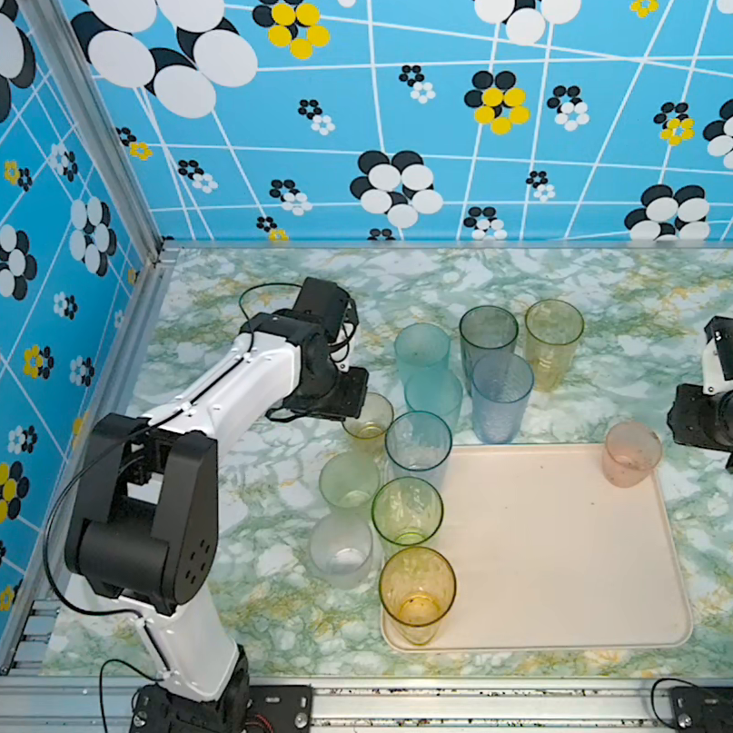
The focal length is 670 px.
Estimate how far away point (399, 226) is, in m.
1.25
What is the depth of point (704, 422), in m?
0.72
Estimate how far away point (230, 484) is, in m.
0.94
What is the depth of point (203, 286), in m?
1.17
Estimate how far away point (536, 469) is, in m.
0.95
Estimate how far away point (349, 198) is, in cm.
119.3
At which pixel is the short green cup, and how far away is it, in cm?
(348, 480), 95.5 cm
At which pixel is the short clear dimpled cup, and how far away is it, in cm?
(342, 551), 87.4 cm
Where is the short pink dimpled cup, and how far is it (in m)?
(630, 453), 0.944 m
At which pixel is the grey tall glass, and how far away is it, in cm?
(480, 330), 96.2 cm
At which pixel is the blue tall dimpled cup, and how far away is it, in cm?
(500, 389), 95.5 cm
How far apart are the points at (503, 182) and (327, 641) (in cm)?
76.4
